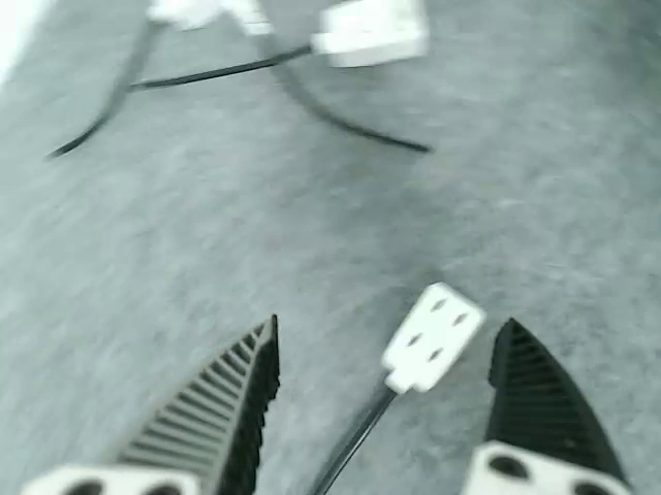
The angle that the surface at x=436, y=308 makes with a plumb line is 71°.
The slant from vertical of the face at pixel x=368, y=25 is 81°.
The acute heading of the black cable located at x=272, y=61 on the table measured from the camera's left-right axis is 8°.
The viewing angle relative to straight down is 17°.
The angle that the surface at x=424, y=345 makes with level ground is 4°.
